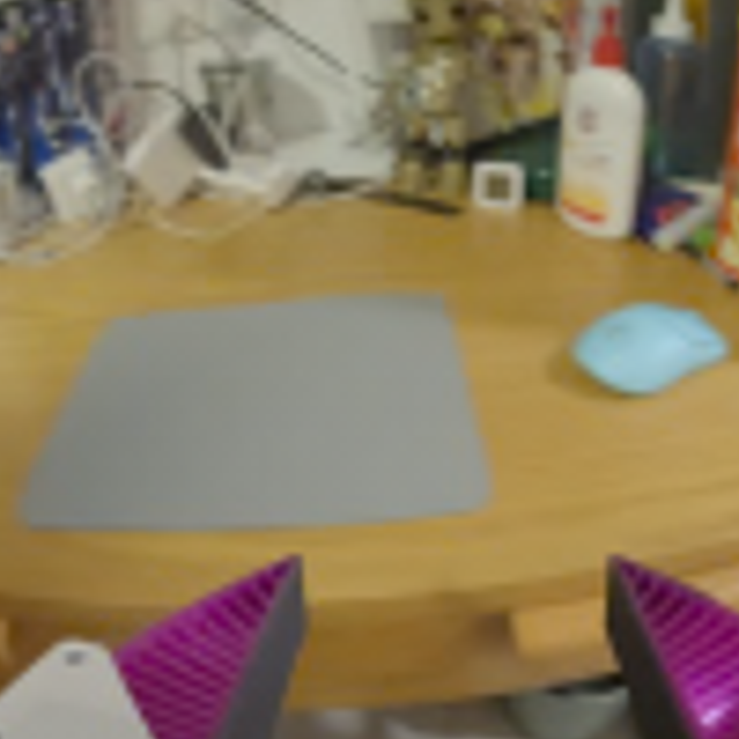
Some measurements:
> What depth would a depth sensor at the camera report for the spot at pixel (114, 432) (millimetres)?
around 377 mm
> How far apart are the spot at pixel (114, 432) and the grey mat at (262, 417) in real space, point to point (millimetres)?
around 95 mm
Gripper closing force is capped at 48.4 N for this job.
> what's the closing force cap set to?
48.4 N
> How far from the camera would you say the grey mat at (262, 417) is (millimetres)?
around 380 mm
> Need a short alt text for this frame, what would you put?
A gripper faces a cluttered desk with a grey mat and a light blue mouse on it.
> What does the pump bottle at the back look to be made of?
It looks like plastic.
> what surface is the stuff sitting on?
It's all on a light brown wood-look desk or table top.
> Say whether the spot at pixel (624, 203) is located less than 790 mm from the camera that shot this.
yes
